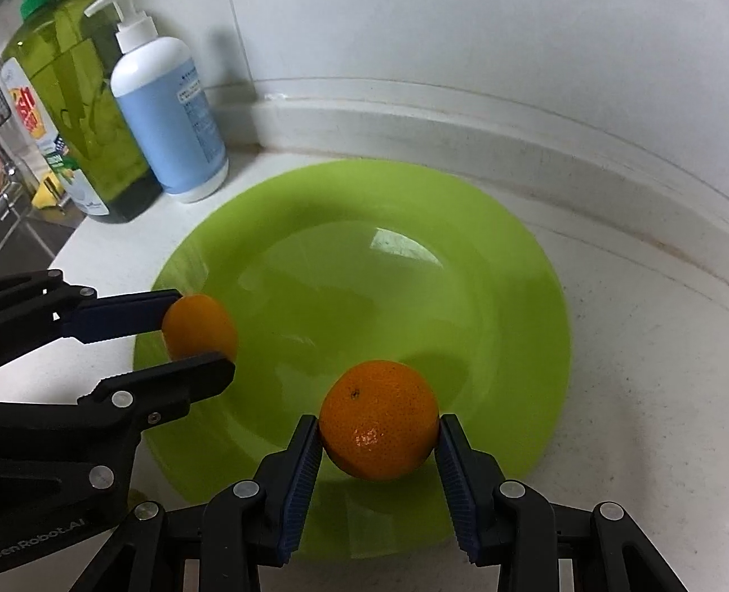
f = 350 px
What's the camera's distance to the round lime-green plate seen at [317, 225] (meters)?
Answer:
about 0.207 meters
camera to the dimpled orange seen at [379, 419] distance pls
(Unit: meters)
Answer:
about 0.100 meters
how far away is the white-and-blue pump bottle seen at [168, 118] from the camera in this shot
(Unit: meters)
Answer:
about 0.184 meters
